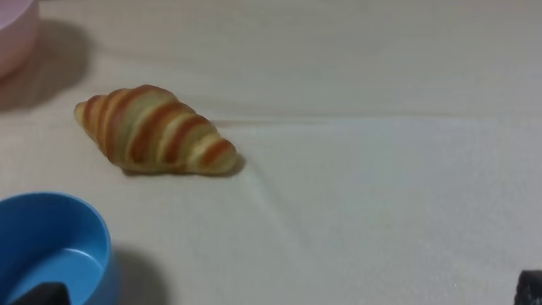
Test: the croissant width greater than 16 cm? No
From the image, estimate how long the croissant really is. 11.5 cm
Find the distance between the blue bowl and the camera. 43.5 cm
